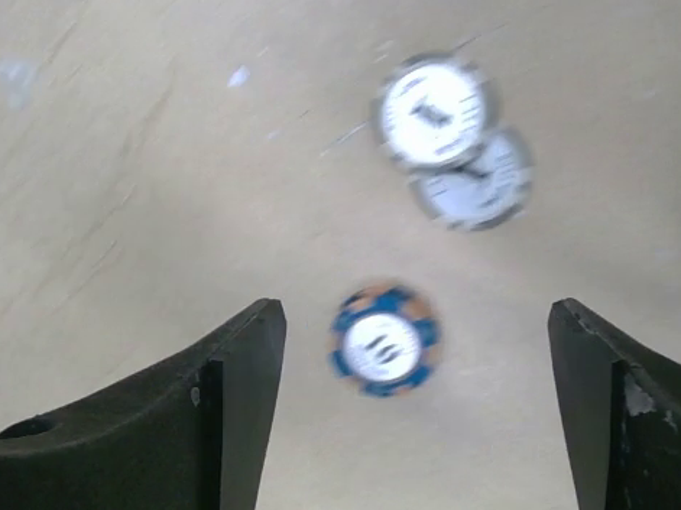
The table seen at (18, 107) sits 25 cm from the camera.
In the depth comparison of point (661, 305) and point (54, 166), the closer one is point (661, 305).
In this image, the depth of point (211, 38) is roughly 22 cm.
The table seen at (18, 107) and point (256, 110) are 9 cm apart.
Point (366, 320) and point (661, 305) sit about 11 cm from each other.
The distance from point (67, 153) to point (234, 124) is 7 cm.
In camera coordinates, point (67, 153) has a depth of 25 cm.
